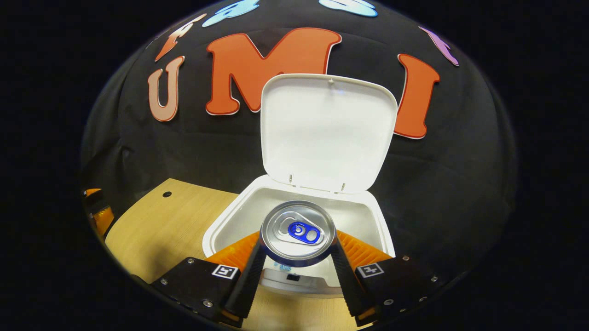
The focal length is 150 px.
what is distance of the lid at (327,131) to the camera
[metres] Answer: 0.191 m
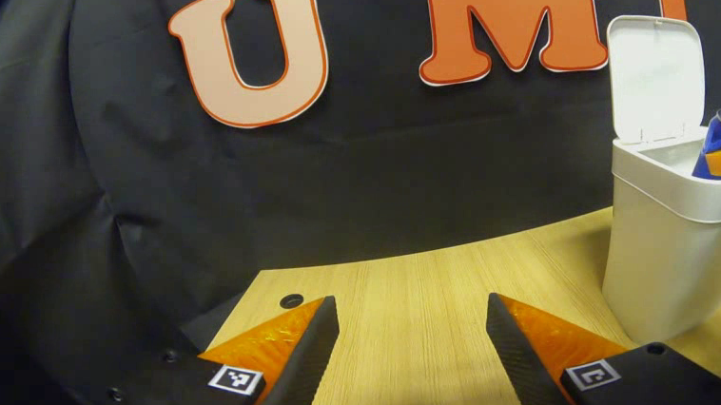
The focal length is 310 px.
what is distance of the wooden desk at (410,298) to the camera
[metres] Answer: 0.536 m
